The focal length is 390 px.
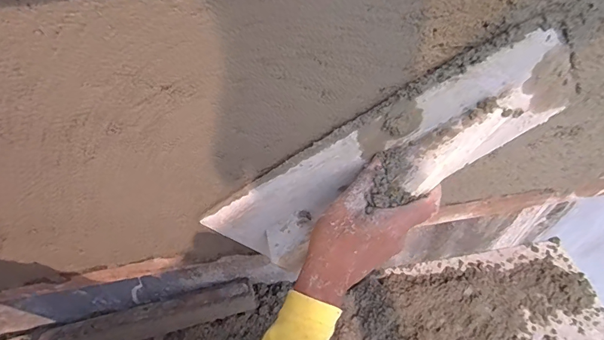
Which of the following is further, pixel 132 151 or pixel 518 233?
pixel 518 233

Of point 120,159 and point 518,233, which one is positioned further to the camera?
point 518,233

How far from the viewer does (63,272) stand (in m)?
0.506

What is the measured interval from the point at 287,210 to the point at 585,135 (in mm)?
362

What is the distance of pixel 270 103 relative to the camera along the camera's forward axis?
1.118ft

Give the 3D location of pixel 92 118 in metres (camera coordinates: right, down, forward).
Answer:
(-0.173, -0.042, 0.325)

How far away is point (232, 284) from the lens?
0.691 metres

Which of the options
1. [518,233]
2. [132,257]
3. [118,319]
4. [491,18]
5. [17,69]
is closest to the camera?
[17,69]

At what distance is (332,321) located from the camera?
0.359 meters

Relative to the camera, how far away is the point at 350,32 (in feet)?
0.979

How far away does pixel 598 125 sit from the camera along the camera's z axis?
1.484 ft

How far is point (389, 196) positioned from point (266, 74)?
0.530ft

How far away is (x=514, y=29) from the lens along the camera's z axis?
32.1 centimetres

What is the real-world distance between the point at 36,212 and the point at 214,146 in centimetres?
20.6

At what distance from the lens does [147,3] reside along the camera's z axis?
25.9cm

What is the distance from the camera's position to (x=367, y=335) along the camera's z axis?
64.8 centimetres

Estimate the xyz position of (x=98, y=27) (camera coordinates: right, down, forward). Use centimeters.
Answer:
(-13.8, -9.6, 26.5)

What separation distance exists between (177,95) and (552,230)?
77.0 cm

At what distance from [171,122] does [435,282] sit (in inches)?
23.02

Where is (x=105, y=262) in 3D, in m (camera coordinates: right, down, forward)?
(-0.253, 0.119, 0.505)

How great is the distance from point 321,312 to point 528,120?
28.4 cm

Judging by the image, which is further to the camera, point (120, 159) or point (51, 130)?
point (120, 159)

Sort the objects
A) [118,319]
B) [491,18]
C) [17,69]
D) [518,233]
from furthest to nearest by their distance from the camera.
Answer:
[518,233], [118,319], [491,18], [17,69]
